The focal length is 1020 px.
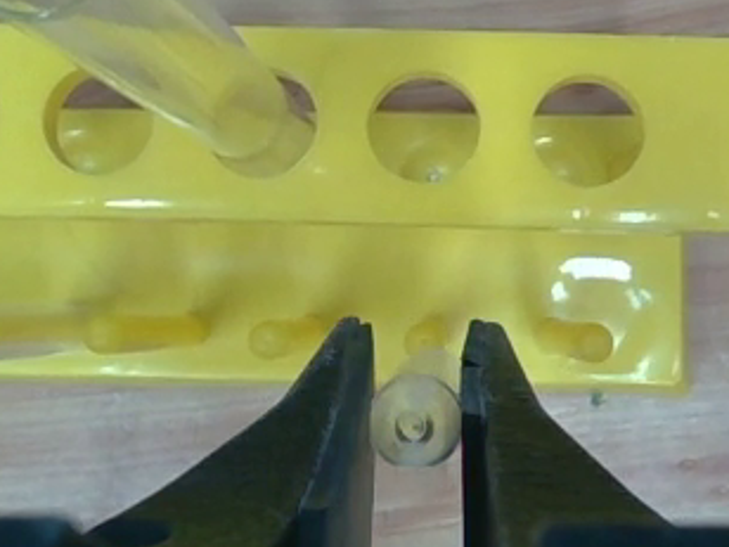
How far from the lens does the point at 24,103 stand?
8.10 inches

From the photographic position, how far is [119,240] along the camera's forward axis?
0.922 ft

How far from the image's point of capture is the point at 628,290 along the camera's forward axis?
0.880ft

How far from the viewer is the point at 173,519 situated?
0.080m

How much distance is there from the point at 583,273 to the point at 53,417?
152mm

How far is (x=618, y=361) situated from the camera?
268 millimetres

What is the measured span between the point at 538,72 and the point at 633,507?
128mm

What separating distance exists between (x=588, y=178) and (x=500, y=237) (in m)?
0.075

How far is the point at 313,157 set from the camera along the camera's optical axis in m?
0.200

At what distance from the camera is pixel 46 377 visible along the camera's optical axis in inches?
11.43

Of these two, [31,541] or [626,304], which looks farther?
[626,304]

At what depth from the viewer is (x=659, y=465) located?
27.8 centimetres

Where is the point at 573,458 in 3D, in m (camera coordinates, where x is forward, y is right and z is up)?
(0.093, 0.019, -0.017)

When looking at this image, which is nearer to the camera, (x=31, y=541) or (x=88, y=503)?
(x=31, y=541)

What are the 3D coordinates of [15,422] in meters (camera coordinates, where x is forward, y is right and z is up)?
(0.296, -0.096, -0.041)

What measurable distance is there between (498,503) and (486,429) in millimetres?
19

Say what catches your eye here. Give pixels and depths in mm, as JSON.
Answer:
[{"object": "yellow rack", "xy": [185, 162], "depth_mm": 202}]
